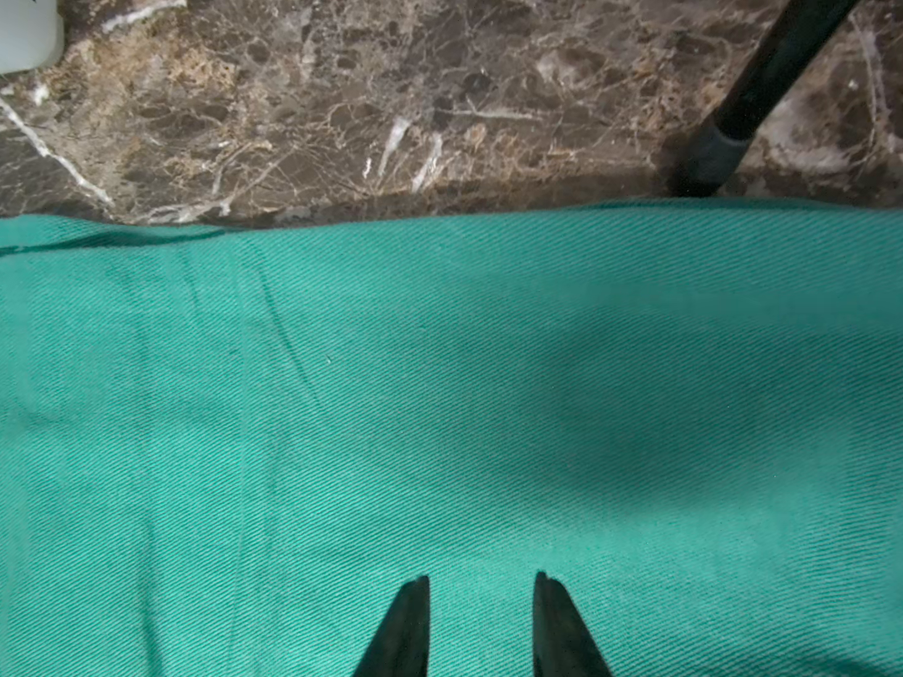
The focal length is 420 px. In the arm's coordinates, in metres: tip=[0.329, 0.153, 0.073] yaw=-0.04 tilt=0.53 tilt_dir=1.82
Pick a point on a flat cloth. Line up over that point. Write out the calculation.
Flat cloth: pixel (465, 396)
Spot straight below the gripper: (504, 512)
Error right in the image ≈ -0.015 m
Error up in the image ≈ 0.039 m
Image right, in the arm's axes = (cos(yaw), sin(yaw)) = (cos(-0.04), sin(-0.04)) = (0.999, -0.040)
Image up, in the arm's axes = (-sin(yaw), cos(yaw)) = (0.040, 0.999)
Move = error right · image right + error up · image up = -0.015 · (0.999, -0.040) + 0.039 · (0.040, 0.999) = (-0.013, 0.040) m
Target = tip + move = (0.329, 0.153) + (-0.013, 0.040) = (0.316, 0.193) m
Length of the move = √((-0.013)² + 0.040²) = 0.042 m
Already lined up (within 0.02 m)? 0.042 ≥ 0.02, so no
